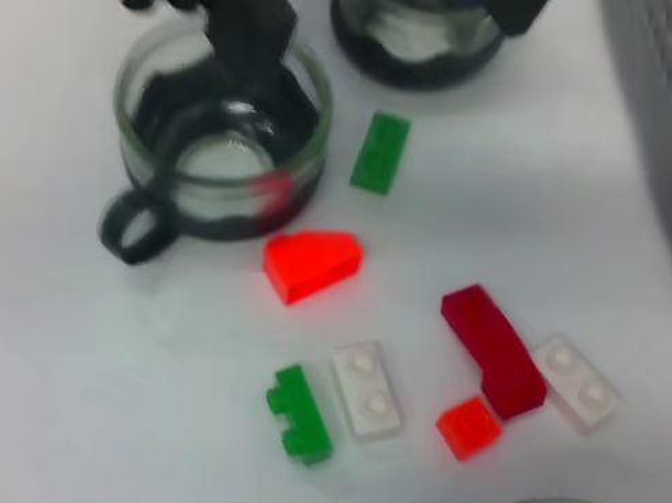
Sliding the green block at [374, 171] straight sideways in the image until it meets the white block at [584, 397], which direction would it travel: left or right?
right
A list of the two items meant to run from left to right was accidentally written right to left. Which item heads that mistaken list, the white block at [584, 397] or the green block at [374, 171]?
the white block
